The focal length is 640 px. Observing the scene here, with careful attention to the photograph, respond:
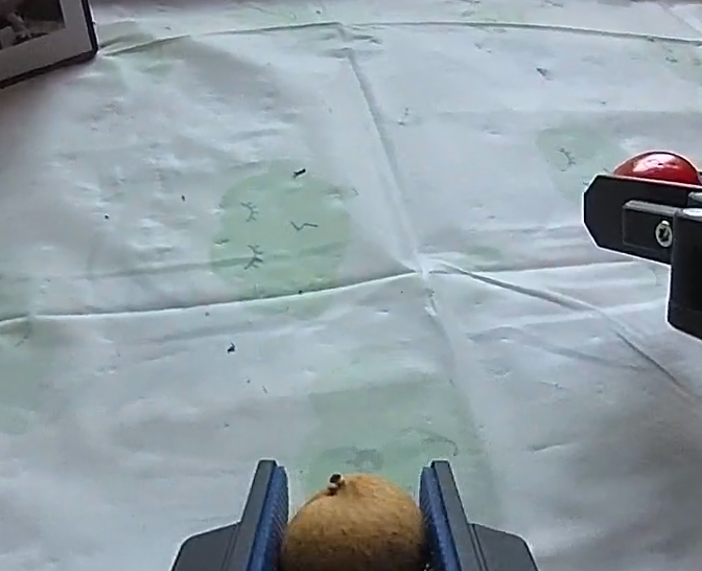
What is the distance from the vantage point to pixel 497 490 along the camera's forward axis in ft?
0.458

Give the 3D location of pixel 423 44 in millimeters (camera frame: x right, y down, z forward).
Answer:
(36, -122, 307)

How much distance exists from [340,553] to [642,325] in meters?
0.124

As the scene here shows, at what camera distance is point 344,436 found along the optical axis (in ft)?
0.491

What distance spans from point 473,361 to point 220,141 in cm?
13.4

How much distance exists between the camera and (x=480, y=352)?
0.553 feet

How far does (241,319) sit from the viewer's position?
0.175 metres

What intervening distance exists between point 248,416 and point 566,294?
3.93 inches

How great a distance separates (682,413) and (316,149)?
156 mm

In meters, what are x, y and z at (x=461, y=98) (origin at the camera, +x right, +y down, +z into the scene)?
(0.047, -0.081, 0.268)

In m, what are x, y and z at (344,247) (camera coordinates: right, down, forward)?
(-0.002, -0.012, 0.198)

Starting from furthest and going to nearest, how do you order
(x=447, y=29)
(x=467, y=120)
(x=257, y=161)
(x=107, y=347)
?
(x=447, y=29), (x=467, y=120), (x=257, y=161), (x=107, y=347)

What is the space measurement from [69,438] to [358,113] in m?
0.170

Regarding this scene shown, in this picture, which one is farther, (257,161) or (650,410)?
(257,161)

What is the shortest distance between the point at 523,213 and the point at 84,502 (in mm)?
162

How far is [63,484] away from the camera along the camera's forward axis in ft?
0.447

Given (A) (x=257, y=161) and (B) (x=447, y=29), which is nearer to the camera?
(A) (x=257, y=161)

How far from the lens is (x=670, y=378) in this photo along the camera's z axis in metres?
0.163

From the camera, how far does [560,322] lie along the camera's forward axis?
0.177 meters

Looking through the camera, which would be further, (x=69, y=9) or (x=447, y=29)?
(x=447, y=29)

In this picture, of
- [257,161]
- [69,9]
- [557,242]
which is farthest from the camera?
[69,9]

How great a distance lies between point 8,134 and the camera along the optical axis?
250 mm

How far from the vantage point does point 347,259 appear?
0.193 meters
